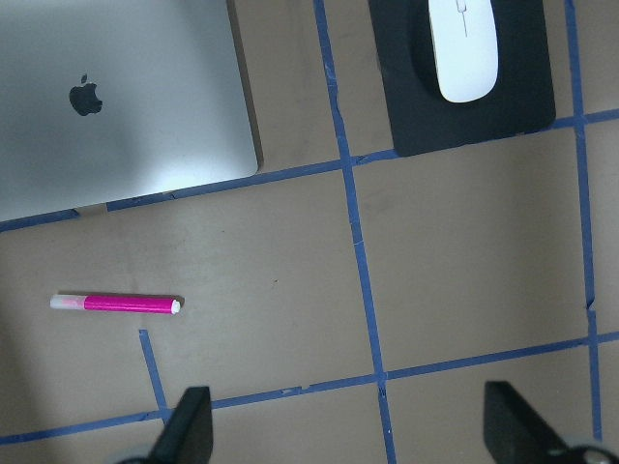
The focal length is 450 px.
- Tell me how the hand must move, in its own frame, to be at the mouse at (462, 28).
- Right by 12.7 centimeters / up by 22.3 centimeters / forward by 27.5 centimeters
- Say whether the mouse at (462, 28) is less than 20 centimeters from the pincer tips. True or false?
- False
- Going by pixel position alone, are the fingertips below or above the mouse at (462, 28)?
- Below
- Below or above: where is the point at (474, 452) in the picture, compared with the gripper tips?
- Below
